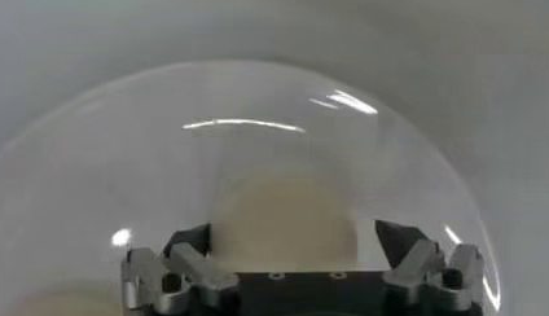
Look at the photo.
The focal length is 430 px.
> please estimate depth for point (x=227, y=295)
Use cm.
Looks like 14.9 centimeters.
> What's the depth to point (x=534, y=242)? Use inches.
Somewhere near 11.0 inches.
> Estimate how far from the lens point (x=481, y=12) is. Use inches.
The depth is 10.1 inches.
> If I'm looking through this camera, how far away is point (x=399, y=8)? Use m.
Somewhere near 0.248 meters.
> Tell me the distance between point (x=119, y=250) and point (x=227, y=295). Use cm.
Around 10.0 centimeters, point to point.
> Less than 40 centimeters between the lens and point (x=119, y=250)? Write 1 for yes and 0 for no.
1
